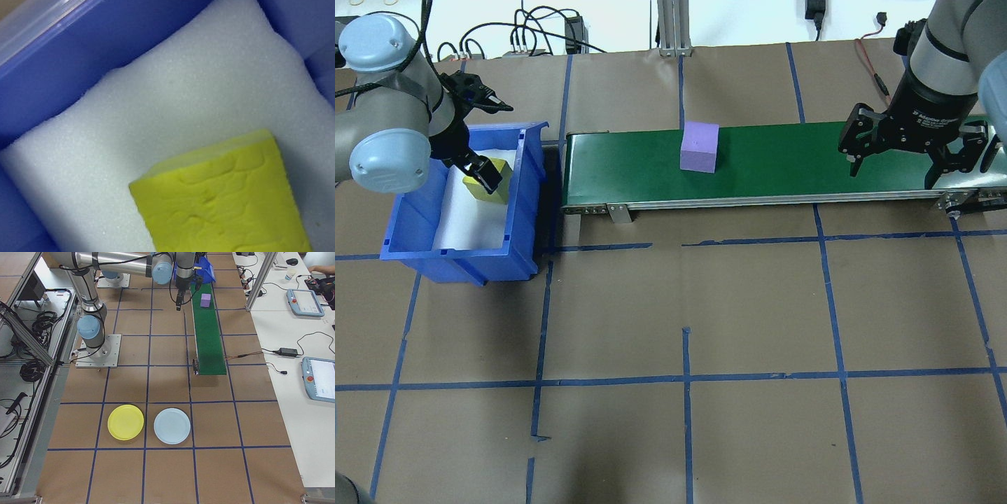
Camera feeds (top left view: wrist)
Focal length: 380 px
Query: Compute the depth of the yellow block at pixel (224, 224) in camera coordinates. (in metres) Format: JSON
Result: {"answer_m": 0.15}
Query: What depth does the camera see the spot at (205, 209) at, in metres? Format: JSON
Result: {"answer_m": 0.15}
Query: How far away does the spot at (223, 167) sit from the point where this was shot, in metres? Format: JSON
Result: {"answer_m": 0.15}
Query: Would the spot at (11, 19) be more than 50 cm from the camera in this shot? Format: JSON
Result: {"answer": false}
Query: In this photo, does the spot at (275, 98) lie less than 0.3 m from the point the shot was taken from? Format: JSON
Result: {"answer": true}
